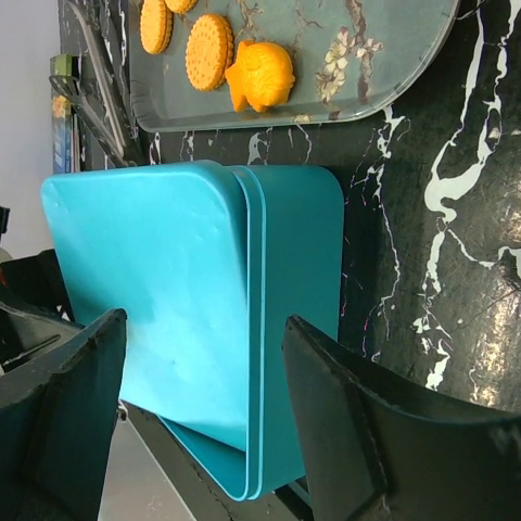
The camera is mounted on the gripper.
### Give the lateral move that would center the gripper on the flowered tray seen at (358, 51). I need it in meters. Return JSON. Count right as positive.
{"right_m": 0.073}

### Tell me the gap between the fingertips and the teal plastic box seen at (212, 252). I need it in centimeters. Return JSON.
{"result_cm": 6.5}

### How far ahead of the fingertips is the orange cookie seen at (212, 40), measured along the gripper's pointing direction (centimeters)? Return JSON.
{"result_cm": 20.7}

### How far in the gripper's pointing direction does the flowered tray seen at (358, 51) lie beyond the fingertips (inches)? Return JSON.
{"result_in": 4.7}

